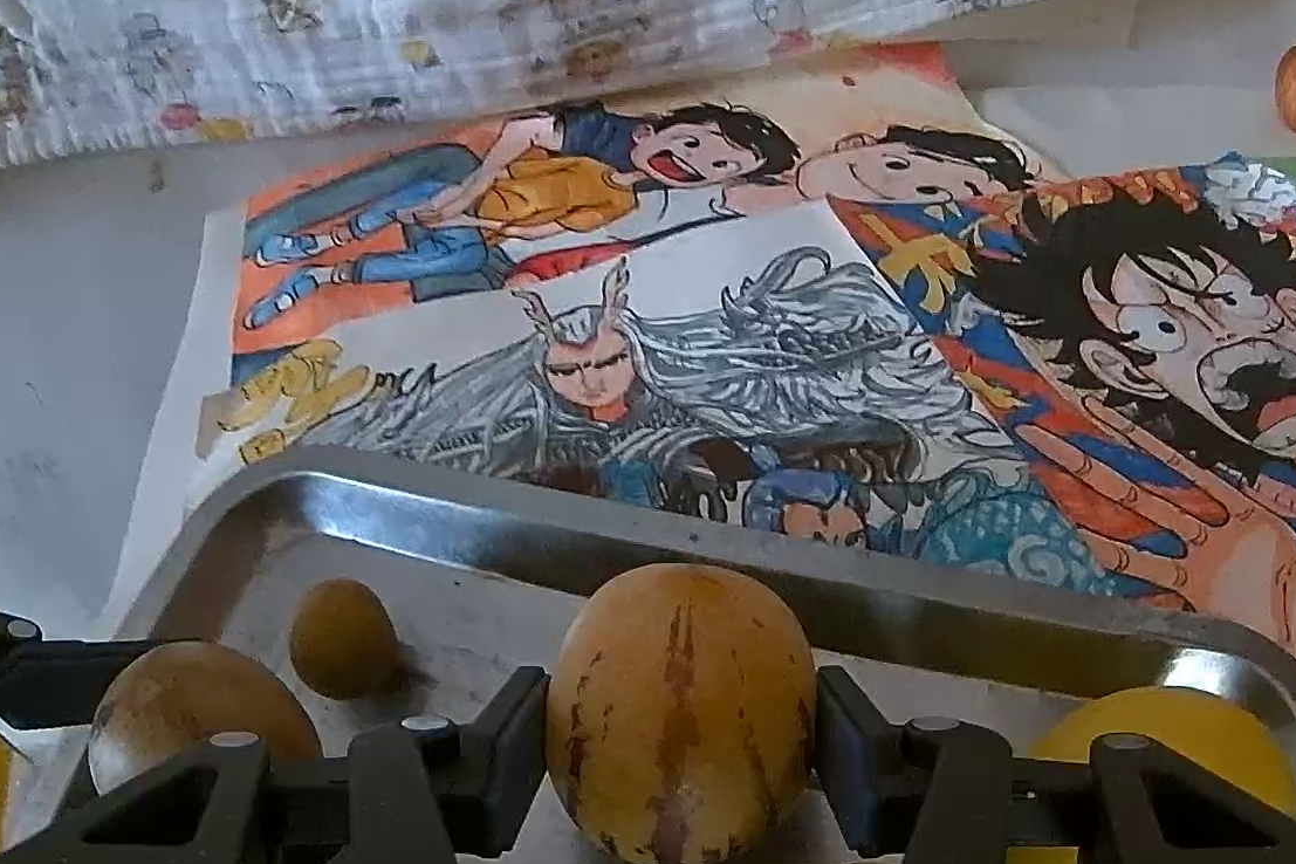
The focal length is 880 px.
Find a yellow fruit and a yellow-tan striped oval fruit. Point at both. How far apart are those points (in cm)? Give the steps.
Yellow fruit: at (1194, 724), depth ≈ 13.3 cm
Yellow-tan striped oval fruit: at (680, 692), depth ≈ 11.8 cm
Gap in the image plane ≈ 9.3 cm
Depth gap = 13.3 - 11.8 = 1.5 cm
Total distance = √(gap in the image plane² + depth gap²) = √(9.3² + 1.5²) = 9.4 cm
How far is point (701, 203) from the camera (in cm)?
36.9
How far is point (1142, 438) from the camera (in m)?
0.254
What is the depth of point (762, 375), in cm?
28.1
